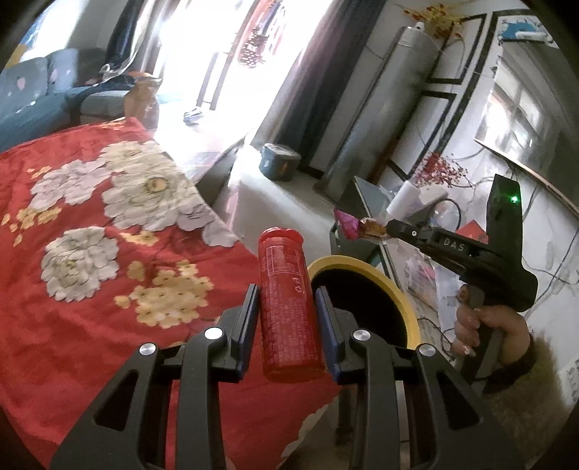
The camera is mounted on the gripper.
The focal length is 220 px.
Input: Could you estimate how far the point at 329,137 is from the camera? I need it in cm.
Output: 187.1 cm.
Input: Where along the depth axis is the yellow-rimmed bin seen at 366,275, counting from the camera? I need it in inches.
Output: 18.0 in, roughly.
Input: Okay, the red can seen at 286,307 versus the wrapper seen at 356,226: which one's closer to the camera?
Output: The red can.
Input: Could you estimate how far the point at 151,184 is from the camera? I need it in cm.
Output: Roughly 28.3 cm.
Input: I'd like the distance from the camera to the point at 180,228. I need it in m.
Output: Estimated at 0.256 m.
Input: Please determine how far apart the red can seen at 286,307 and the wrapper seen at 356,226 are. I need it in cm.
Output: I get 13.3 cm.
